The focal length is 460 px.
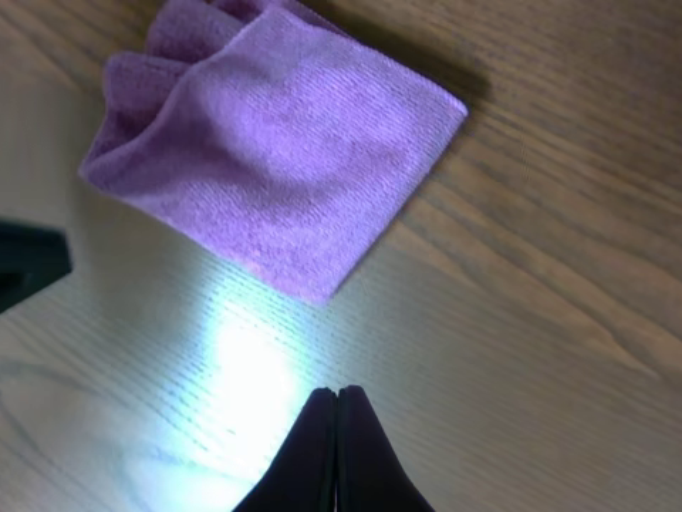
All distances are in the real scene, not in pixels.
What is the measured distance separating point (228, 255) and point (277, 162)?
52 mm

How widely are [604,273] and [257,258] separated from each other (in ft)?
0.587

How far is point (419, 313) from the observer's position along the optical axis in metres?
0.262

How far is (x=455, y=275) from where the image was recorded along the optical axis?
25.5 centimetres

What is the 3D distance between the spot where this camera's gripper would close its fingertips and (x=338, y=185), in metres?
0.142

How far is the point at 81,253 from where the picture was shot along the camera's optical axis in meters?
0.297

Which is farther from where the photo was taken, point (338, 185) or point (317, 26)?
point (317, 26)

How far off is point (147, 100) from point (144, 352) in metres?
0.160

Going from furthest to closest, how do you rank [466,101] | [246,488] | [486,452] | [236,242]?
1. [246,488]
2. [486,452]
3. [466,101]
4. [236,242]

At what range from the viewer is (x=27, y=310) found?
312 millimetres

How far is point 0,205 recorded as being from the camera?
0.998ft

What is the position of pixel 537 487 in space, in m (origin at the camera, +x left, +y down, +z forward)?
(-0.112, 0.132, 0.263)

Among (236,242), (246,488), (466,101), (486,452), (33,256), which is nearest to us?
(33,256)

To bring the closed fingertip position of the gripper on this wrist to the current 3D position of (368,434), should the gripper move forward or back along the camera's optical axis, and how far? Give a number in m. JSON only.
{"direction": "back", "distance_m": 0.024}

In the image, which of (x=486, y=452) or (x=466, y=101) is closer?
(x=466, y=101)

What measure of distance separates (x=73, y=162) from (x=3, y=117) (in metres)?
0.059

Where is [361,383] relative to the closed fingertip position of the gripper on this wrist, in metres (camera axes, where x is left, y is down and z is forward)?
(-0.014, 0.041, 0.179)

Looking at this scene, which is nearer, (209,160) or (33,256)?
(33,256)

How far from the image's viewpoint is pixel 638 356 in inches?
9.59

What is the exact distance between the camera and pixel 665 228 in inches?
9.18

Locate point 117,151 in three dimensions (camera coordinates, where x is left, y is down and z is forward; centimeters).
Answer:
(10.7, -5.0, 21.7)

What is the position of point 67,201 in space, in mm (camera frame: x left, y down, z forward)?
(177, -35, 294)

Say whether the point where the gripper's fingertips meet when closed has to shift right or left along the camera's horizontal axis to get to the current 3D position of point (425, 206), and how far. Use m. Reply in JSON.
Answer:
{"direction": "right", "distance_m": 0.048}

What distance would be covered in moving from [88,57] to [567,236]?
297 millimetres

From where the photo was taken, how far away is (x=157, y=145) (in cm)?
22.6

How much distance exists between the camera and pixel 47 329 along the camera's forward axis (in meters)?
0.311

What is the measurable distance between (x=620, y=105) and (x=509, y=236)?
0.083 meters
